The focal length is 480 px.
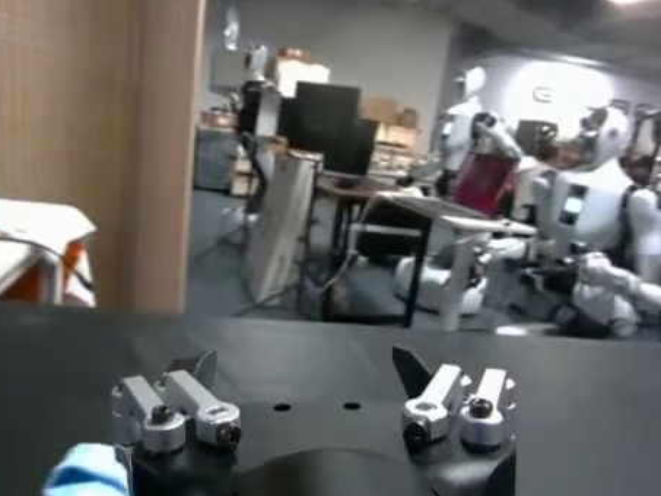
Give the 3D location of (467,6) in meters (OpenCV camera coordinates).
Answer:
(1.857, -3.298, 6.682)

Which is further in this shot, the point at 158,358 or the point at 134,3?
the point at 134,3

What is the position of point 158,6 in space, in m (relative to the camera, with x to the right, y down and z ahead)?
(-0.573, -0.801, 1.533)

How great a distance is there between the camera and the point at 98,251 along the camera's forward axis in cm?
181.5

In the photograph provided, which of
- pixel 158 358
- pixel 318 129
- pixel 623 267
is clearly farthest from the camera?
pixel 318 129

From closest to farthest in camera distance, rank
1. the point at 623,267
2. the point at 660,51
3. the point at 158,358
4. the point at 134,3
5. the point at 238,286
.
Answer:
the point at 158,358, the point at 134,3, the point at 623,267, the point at 238,286, the point at 660,51

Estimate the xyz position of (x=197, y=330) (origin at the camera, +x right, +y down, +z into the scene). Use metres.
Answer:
(-0.162, 0.100, 0.570)

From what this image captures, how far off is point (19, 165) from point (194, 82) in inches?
28.23

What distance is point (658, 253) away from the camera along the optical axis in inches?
71.72

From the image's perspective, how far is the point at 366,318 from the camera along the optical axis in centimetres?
278.7

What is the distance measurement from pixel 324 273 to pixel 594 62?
611.5 cm

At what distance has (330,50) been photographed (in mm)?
6731

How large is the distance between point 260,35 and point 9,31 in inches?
226.14

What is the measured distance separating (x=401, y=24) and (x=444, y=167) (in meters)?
4.39

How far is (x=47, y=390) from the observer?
410mm

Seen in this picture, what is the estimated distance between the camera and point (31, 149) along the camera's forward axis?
153.8 centimetres

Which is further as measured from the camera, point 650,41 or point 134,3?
point 650,41

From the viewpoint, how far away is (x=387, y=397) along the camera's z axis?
1.657 ft

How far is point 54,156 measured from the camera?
1597 millimetres

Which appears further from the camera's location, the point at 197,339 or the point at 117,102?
the point at 117,102

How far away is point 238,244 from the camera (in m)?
3.89

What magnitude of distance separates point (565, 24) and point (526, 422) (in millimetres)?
7527

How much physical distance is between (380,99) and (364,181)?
178.59 inches
